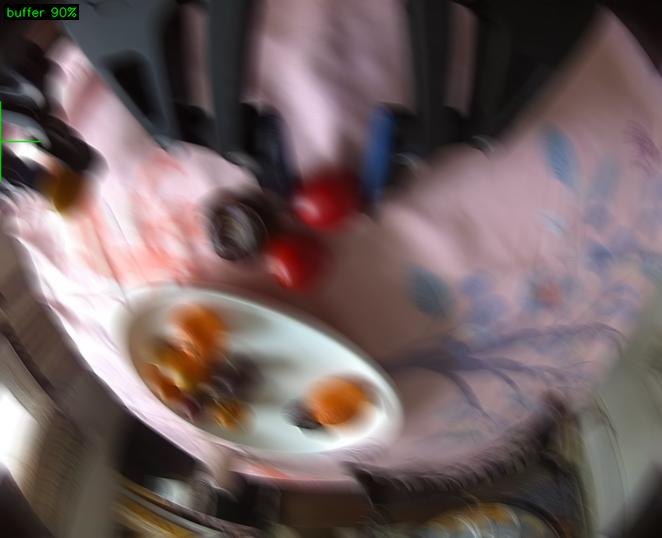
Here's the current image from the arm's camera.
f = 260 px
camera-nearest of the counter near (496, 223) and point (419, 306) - the counter near (496, 223)
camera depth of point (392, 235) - 13.5cm
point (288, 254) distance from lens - 12.0cm
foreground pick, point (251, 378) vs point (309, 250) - point (309, 250)
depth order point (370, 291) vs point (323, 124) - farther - point (370, 291)
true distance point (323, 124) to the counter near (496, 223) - 11.0cm
